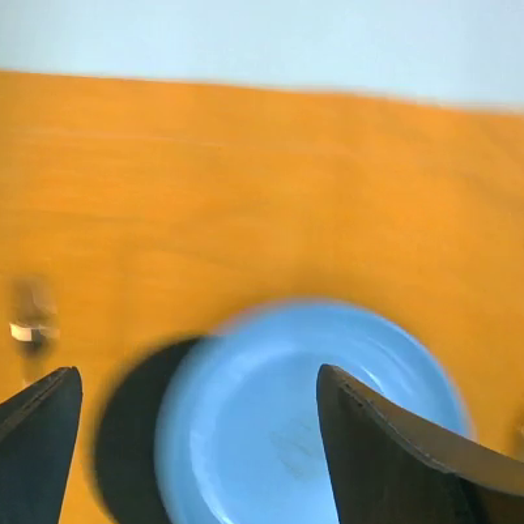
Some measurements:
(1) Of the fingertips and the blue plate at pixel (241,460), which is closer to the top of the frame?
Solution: The fingertips are nearer the top of the frame than the blue plate at pixel (241,460).
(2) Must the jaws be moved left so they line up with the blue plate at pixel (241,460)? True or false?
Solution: false
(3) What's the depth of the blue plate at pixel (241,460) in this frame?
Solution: Maybe 347 mm.
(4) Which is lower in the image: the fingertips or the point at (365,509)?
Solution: The point at (365,509) is lower in the image.
